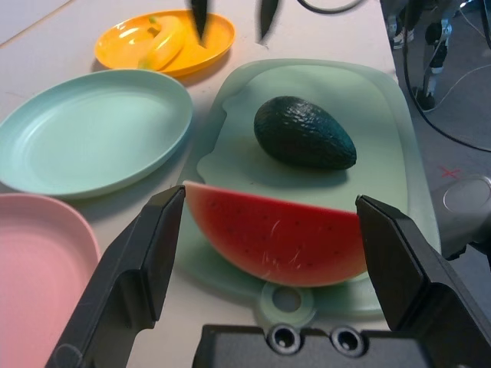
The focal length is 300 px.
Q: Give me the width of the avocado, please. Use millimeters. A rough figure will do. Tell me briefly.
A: About 55 mm, judging by the image.
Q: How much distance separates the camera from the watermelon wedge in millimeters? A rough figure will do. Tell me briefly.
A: About 176 mm.
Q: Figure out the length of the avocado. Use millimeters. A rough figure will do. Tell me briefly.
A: I make the avocado about 84 mm.
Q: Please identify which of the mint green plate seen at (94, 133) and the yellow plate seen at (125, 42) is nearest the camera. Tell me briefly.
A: It looks like the mint green plate is nearer.
